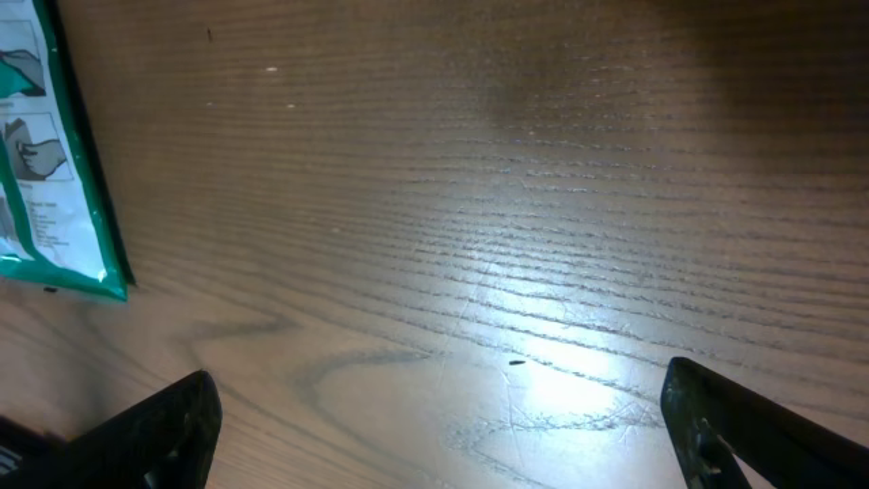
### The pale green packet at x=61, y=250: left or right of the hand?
left

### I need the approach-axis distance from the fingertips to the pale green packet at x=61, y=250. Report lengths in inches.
7.1 inches

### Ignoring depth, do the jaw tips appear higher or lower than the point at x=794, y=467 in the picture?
higher

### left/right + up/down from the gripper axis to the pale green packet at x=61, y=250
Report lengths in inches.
9.4 inches left and 2.0 inches down

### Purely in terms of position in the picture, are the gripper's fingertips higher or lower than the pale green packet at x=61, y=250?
lower

